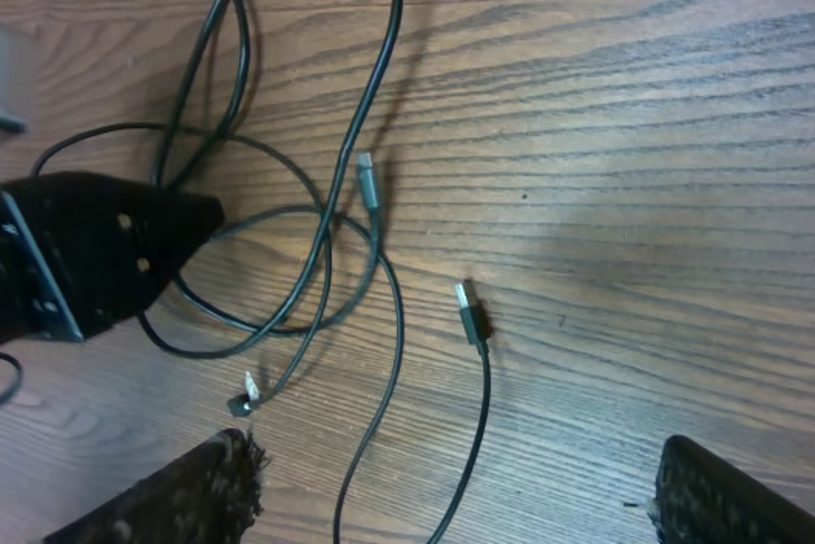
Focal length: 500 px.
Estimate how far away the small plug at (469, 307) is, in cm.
25.0
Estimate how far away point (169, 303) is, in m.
0.337
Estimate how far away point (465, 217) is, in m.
0.249
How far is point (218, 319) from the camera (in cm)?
31.8
